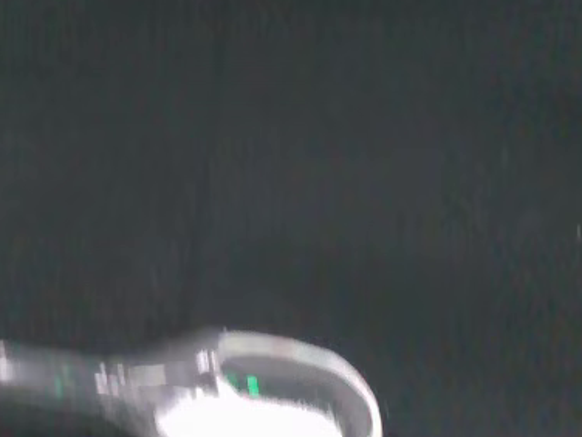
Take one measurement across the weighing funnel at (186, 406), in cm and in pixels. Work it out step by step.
Actual size ≈ 10.0 cm
Endpoints: (22, 406), (378, 406)
Size in pixels = 378 - 22 = 356 px
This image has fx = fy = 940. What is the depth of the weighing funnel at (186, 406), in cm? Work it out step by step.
Depth = focal length * actual size / size in pixels = 940 * 10.0 / 356 = 26.4 cm
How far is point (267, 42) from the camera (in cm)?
44.8
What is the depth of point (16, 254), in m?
0.318
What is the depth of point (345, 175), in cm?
36.5
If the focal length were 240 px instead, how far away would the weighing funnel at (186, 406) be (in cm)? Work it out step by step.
Depth = focal length * actual size / size in pixels = 240 * 10.0 / 356 = 6.7 cm
